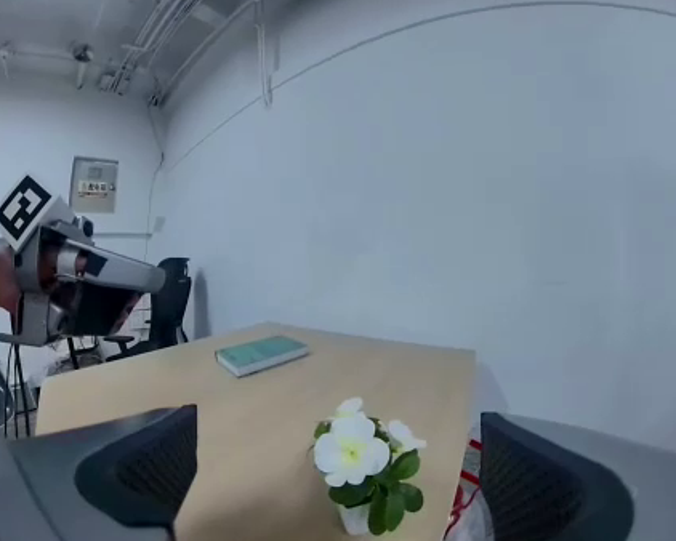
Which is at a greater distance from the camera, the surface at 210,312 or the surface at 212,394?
The surface at 210,312.
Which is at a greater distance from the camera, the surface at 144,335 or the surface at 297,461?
The surface at 144,335.
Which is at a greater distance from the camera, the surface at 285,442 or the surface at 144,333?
The surface at 144,333.
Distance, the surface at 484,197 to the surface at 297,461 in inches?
34.3 inches.
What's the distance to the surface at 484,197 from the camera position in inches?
28.7 inches.
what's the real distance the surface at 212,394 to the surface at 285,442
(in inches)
9.9 inches.
